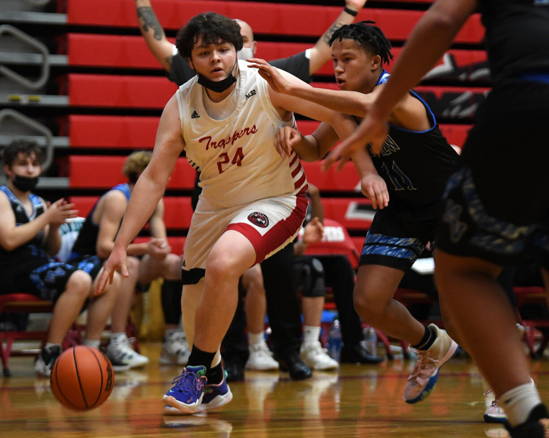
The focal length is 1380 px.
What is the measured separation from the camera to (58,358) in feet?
20.3

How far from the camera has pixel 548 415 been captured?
3.29m

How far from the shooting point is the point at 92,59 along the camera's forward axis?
15000mm

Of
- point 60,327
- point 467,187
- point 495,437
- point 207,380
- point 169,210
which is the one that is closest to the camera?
point 467,187

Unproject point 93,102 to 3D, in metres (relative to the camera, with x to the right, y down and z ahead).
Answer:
(-1.96, -1.26, 14.98)

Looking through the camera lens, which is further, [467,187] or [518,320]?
[518,320]

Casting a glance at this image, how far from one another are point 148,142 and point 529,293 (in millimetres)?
5112

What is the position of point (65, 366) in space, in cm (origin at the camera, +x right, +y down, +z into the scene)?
(-91, 64, 600)

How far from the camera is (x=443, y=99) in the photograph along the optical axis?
54.3 ft

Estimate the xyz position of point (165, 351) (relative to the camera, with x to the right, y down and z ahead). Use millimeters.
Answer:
(-851, 1033, 10797)

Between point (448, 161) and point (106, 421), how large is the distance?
1.94 m

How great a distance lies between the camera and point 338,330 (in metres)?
11.5

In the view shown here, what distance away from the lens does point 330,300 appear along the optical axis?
12.1 m

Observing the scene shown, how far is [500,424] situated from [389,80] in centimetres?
296

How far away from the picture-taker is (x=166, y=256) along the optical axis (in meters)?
11.0

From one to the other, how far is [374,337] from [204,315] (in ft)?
18.4

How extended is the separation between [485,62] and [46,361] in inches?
350

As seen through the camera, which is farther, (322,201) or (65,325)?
(322,201)

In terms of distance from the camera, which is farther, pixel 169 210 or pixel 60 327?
pixel 169 210

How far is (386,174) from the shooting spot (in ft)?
21.1

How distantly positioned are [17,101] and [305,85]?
937cm

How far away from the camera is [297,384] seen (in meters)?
8.52

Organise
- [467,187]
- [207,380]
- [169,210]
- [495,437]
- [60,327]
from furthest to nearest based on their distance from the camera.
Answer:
1. [169,210]
2. [60,327]
3. [207,380]
4. [495,437]
5. [467,187]
